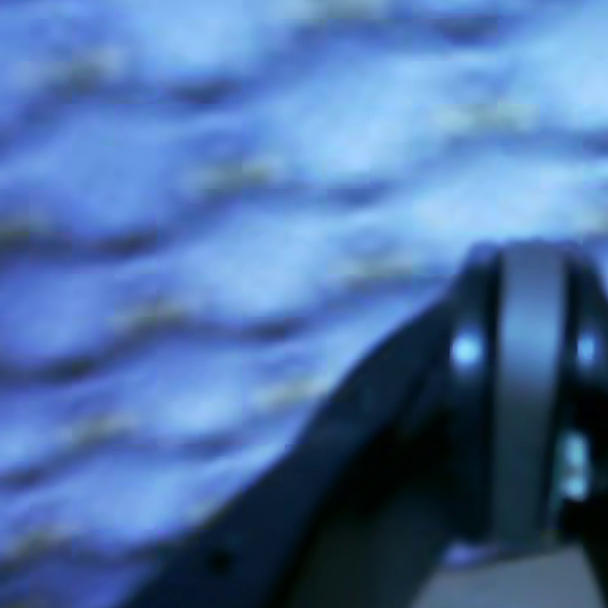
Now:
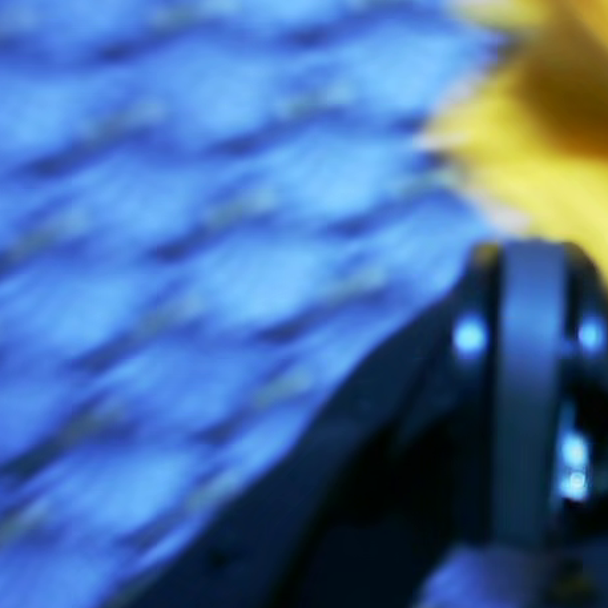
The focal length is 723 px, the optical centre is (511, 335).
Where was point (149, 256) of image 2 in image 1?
out of view
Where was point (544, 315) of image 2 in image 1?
moved
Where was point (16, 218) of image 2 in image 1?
out of view
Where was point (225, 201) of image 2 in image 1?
out of view
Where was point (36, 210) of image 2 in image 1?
out of view
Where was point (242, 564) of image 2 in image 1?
on the gripper
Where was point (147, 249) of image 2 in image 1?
out of view
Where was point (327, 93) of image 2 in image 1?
out of view
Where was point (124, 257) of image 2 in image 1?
out of view
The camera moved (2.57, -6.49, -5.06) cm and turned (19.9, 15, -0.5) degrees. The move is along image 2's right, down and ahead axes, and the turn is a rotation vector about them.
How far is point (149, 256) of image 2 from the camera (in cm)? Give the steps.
Match in image 1: out of view, so can't triangulate
Estimated depth ≈ 14.5 cm
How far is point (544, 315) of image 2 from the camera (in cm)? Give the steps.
Match in image 1: it moved, so can't triangulate
Estimated depth ≈ 9.7 cm
